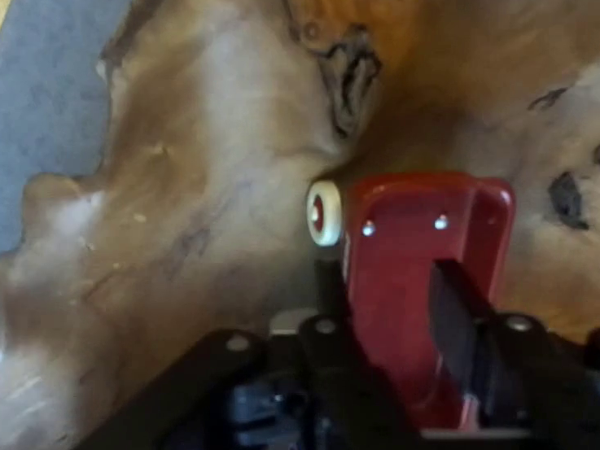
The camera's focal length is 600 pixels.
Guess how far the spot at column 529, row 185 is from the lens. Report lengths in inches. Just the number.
8.3
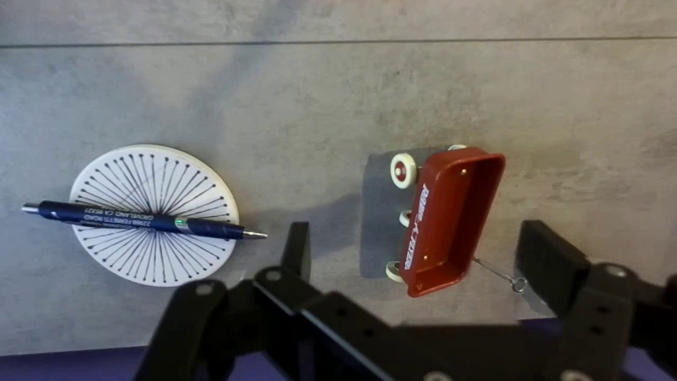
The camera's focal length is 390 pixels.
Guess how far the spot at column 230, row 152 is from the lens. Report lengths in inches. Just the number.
9.9
